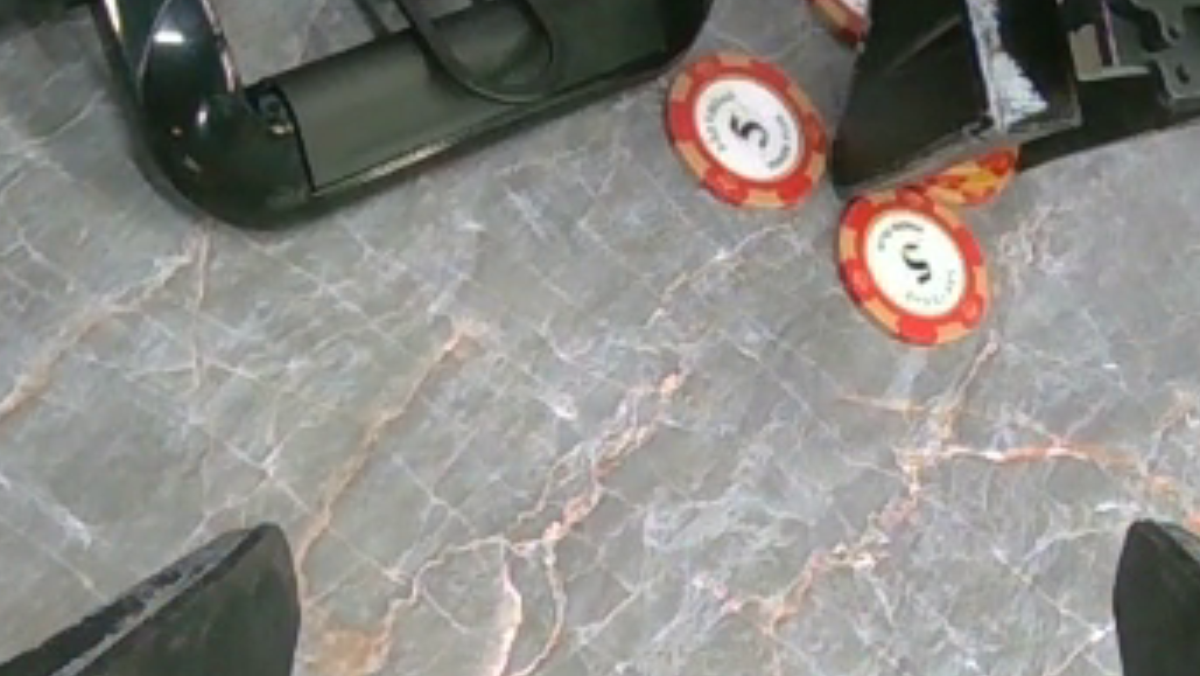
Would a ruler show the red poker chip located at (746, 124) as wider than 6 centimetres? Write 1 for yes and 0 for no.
0
